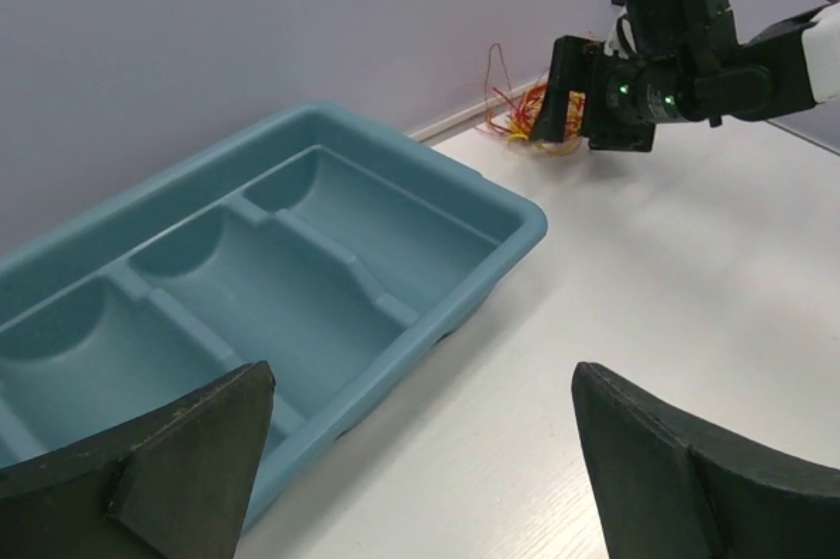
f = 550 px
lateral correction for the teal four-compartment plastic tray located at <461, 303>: right
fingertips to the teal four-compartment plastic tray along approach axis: 6.6 inches
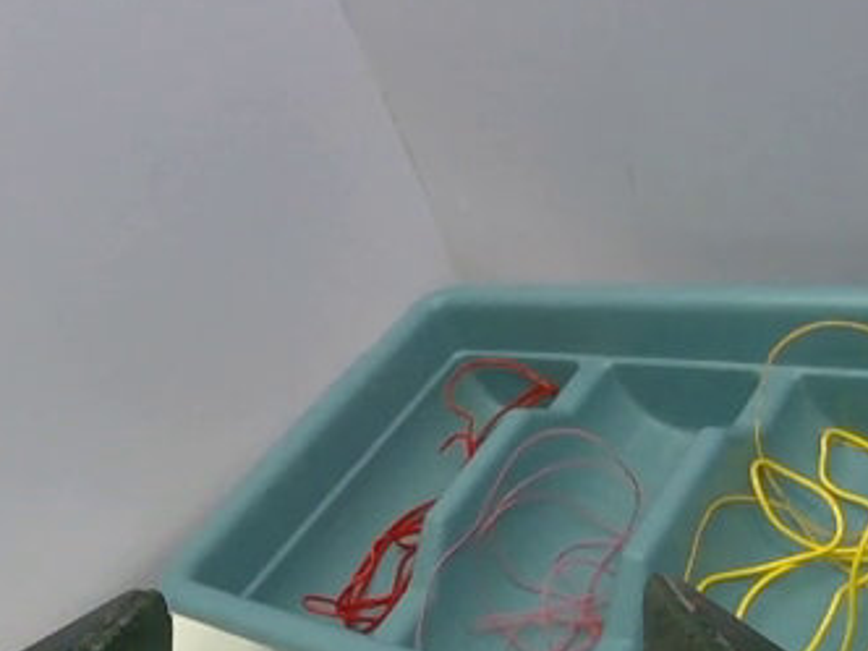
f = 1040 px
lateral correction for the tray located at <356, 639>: left
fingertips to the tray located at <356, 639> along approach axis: 6.5 inches
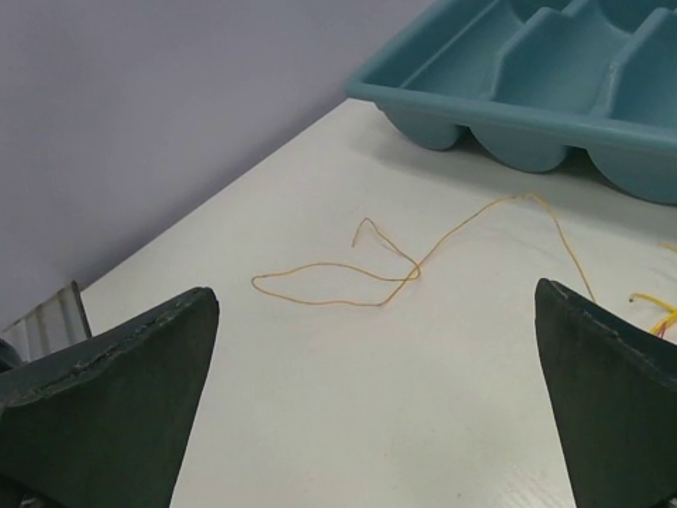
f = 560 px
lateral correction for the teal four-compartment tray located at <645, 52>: right
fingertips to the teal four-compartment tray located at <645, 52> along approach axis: 13.3 inches
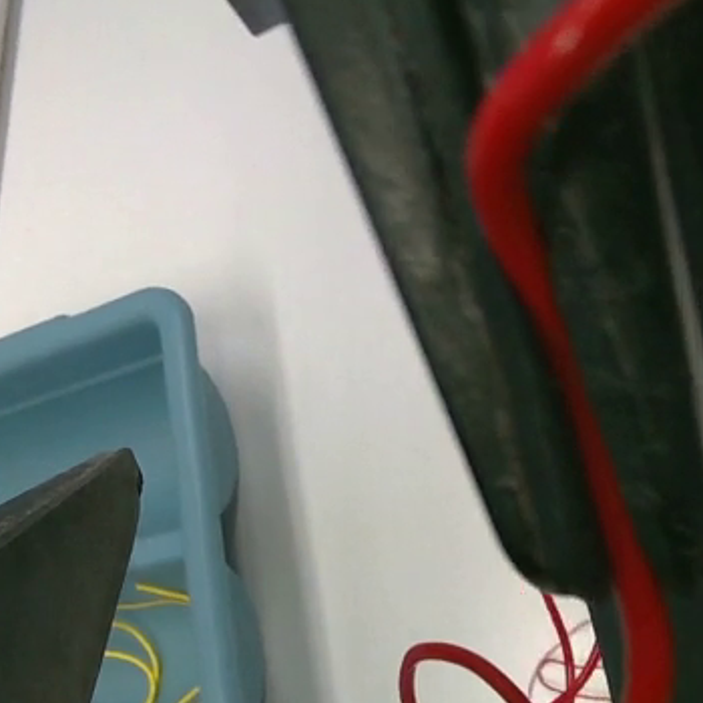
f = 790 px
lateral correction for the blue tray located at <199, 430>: left
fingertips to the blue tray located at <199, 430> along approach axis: 6.0 inches
